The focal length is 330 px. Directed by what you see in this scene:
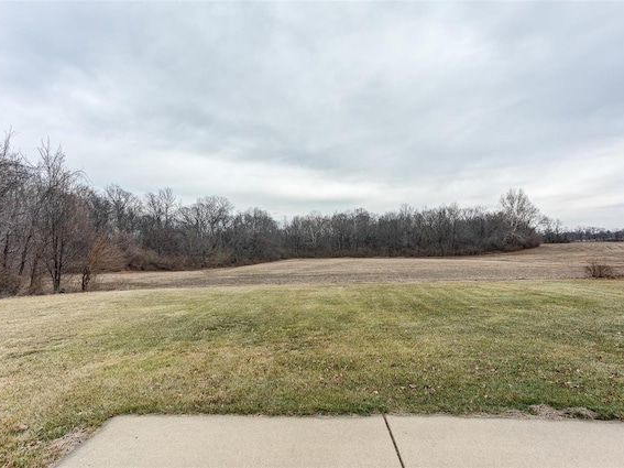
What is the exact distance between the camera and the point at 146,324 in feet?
23.7

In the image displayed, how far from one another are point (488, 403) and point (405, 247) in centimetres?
7244

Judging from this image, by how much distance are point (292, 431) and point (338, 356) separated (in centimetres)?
209

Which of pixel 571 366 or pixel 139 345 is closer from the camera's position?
pixel 571 366

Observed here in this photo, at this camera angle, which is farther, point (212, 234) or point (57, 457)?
point (212, 234)

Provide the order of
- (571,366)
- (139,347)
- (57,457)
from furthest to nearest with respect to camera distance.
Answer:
(139,347), (571,366), (57,457)

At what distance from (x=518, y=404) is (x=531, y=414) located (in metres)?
0.17

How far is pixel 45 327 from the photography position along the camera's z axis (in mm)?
7047

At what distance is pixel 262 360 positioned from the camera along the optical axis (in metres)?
4.78

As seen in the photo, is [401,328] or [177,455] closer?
[177,455]

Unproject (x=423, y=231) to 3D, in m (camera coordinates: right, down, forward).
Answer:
(25.24, -0.45, 75.99)

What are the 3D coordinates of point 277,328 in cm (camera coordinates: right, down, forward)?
(-70, 194, 677)

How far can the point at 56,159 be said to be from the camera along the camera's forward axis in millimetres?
20639

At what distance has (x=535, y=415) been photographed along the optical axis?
3176 millimetres

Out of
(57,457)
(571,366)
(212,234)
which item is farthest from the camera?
(212,234)

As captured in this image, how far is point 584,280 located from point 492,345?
1481cm

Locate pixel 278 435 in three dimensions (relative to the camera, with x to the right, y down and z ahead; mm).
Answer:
(-285, 1729, 2840)

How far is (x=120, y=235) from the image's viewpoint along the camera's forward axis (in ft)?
134

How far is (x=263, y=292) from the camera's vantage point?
12926mm

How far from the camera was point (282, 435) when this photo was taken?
9.32ft

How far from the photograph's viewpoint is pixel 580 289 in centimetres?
1180

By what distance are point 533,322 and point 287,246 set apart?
71.5 meters

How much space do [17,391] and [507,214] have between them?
8466 cm
